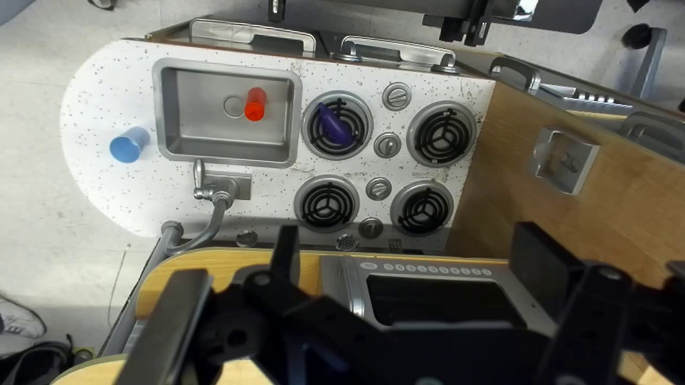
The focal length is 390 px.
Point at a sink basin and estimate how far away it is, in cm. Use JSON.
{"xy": [205, 130], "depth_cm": 76.5}
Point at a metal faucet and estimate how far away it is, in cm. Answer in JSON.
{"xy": [222, 191], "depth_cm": 69.2}
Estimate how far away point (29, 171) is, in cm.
127.9
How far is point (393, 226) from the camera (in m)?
0.819
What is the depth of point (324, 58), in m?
0.682
